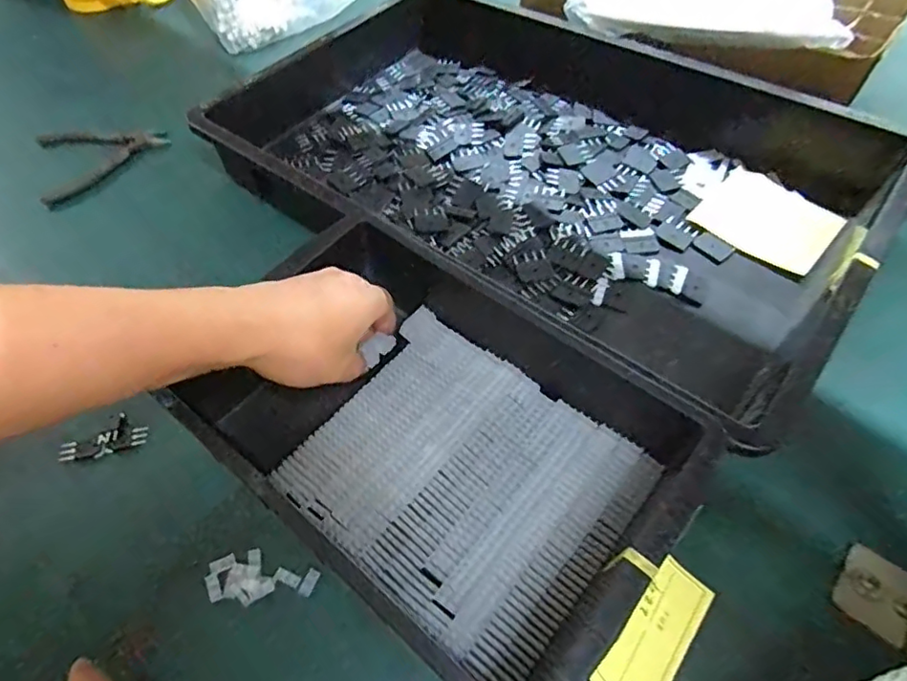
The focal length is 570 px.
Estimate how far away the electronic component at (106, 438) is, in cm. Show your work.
Opposite edges: (58, 455), (148, 428)
Actual span ≈ 6.9 cm
Apparent span = sqrt((148 - 58)^2 + (455 - 428)^2) = 94 px
Distance = focal length * actual span / apparent span = 570 * 6.9 / 94 = 41.8 cm
